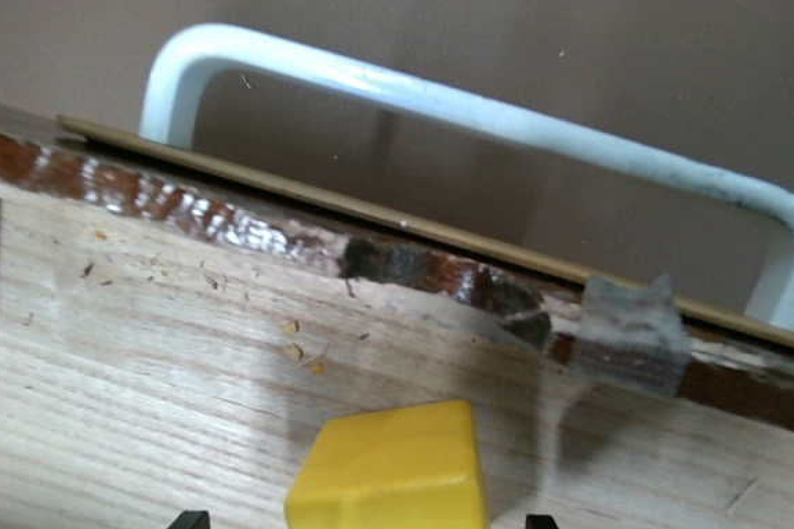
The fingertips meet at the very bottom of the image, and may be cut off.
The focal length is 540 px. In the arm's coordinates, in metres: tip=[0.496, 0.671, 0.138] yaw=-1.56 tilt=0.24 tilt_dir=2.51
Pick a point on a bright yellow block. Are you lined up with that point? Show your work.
Bright yellow block: pixel (398, 524)
Where the gripper would land: (372, 528)
Error right in the picture ≈ 0.012 m
Error up in the picture ≈ 0.023 m
Picture right, in the arm's axes = (cos(yaw), sin(yaw)) = (cos(-1.56), sin(-1.56)) = (0.011, -1.000)
Picture up, in the arm's axes = (-sin(yaw), cos(yaw)) = (1.000, 0.011)
Move = error right × picture right + error up × picture up = 0.012 × (0.011, -1.000) + 0.023 × (1.000, 0.011) = (0.023, -0.012) m
New position = tip + move = (0.496, 0.671) + (0.023, -0.012) = (0.519, 0.659) m
Distance to move = √(0.023² + (-0.012)²) = 0.026 m
Lined up (within 0.02 m)? 0.026 ≥ 0.02, so no
